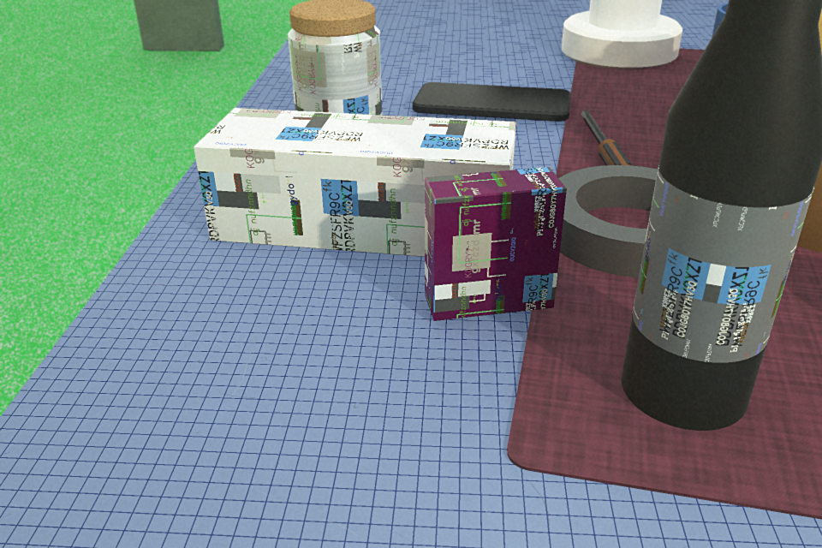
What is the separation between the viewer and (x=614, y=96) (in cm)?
73.7

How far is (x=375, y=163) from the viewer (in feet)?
1.495

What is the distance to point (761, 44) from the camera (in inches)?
10.56

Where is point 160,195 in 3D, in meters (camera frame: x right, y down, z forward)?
(-0.697, -0.218, 2.103)

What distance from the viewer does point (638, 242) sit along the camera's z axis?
0.447 metres

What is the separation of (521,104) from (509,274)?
1.065ft

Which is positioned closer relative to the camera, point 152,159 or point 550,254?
point 550,254

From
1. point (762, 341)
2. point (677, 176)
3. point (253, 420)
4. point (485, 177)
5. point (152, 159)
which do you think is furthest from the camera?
point (152, 159)

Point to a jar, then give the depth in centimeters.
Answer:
[336,57], 59.0 centimeters

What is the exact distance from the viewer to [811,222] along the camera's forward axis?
1.562ft

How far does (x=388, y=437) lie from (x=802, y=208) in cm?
19.9

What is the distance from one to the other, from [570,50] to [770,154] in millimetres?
595

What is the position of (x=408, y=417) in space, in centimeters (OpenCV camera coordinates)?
(-0.1, 6.8, 36.0)

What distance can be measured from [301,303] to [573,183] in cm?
20.5

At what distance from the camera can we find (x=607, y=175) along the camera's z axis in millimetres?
526

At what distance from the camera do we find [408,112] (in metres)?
0.709

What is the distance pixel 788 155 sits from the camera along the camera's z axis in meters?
0.276

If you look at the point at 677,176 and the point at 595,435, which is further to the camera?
the point at 595,435
